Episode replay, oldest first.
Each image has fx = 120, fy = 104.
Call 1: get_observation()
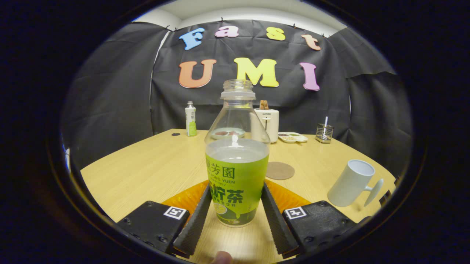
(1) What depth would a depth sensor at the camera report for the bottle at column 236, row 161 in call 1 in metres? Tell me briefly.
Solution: Estimated at 0.085 meters.
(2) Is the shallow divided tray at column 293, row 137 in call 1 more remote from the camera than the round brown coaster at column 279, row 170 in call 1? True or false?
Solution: true
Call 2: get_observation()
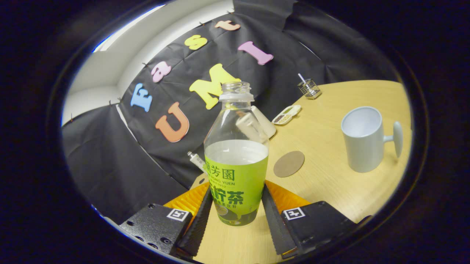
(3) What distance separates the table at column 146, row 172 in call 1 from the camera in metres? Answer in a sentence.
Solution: The camera is 0.223 meters from the table at column 146, row 172 in call 1.
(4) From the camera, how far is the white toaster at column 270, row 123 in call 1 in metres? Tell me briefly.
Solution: Roughly 0.475 meters.
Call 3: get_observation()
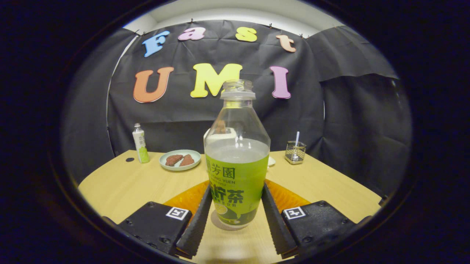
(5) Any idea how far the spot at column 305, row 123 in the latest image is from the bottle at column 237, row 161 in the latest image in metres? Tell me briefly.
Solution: 0.899 meters or so.
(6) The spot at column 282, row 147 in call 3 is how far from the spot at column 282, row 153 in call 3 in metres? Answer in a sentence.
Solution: The distance is about 0.177 meters.
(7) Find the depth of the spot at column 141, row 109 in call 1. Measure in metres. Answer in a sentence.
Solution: It's about 0.636 meters away.
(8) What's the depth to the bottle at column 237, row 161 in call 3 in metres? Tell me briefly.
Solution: 0.087 meters.
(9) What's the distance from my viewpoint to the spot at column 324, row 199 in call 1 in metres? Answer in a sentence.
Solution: The spot at column 324, row 199 in call 1 sits about 0.147 meters away.
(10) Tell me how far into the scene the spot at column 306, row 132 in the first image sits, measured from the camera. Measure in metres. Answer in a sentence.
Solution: I'd say 0.805 meters.
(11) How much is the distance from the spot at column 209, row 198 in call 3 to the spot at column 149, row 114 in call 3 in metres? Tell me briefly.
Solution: Looks like 0.730 meters.
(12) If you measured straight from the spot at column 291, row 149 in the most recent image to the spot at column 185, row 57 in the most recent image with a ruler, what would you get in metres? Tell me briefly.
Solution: Straight line: 0.898 meters.
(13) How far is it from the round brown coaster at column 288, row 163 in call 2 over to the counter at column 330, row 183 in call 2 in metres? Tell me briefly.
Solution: Approximately 0.148 meters.
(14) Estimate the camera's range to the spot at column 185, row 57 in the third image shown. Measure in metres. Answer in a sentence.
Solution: The camera is 0.565 meters from the spot at column 185, row 57 in the third image shown.
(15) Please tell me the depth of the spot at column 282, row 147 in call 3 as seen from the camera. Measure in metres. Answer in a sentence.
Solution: I'd estimate 0.803 meters.
